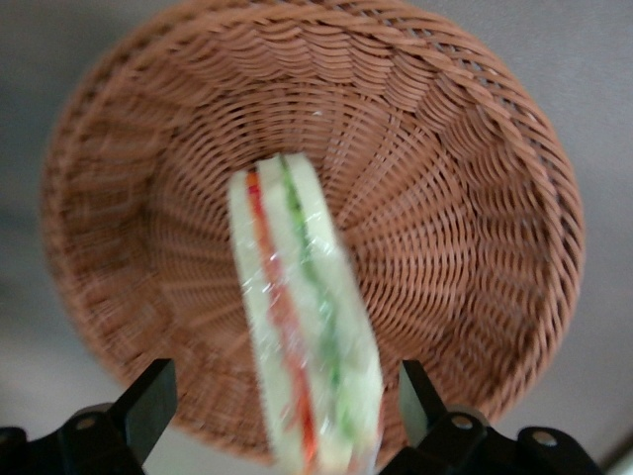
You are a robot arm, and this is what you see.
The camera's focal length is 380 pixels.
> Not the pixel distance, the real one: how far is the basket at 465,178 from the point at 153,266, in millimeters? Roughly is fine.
211
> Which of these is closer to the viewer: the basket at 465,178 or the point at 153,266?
basket at 465,178
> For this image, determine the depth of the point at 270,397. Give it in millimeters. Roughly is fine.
167
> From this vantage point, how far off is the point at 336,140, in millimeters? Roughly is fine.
214
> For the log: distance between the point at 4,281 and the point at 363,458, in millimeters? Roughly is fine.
313
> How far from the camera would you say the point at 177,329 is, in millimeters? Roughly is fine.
281
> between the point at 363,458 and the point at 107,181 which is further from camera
point at 107,181
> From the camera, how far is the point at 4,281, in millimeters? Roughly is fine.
305
